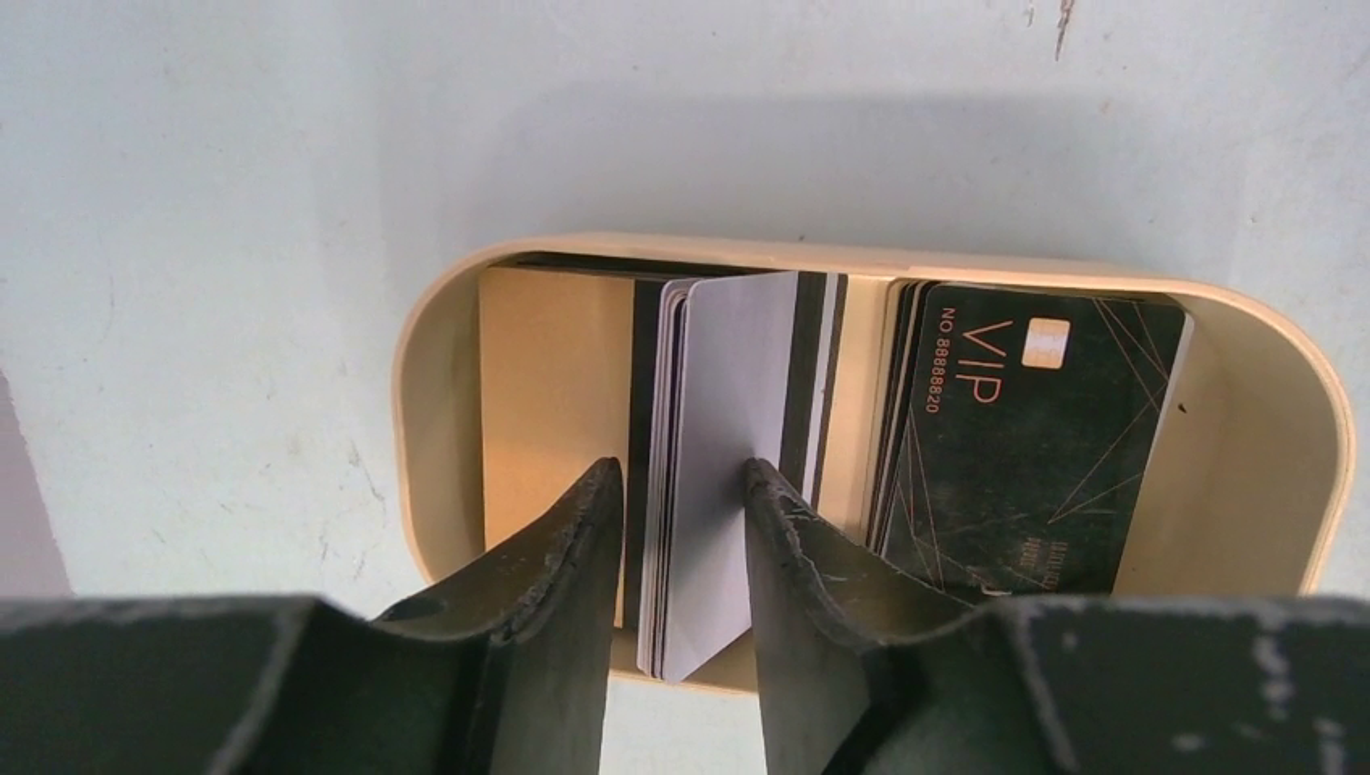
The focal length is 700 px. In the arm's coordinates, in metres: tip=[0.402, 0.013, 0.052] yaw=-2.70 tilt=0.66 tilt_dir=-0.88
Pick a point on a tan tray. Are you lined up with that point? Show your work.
Tan tray: at (1252, 459)
Going straight down, the gripper lands at: (681, 472)
Offset right in the picture ≈ 0.123 m
Offset up in the picture ≈ 0.001 m
Picture right, in the arm's axes = (cos(yaw), sin(yaw)) = (cos(-2.70), sin(-2.70)) = (-0.904, -0.427)
Picture up, in the arm's axes = (-sin(yaw), cos(yaw)) = (0.427, -0.904)
Move = offset right · picture right + offset up · picture up = 0.123 · (-0.904, -0.427) + 0.001 · (0.427, -0.904) = (-0.111, -0.053) m
Goal = tip + move = (0.402, 0.013) + (-0.111, -0.053) = (0.291, -0.040) m
Distance to move = √((-0.111)² + (-0.053)²) = 0.123 m
Lined up (within 0.02 m)? 0.123 ≥ 0.02, so no
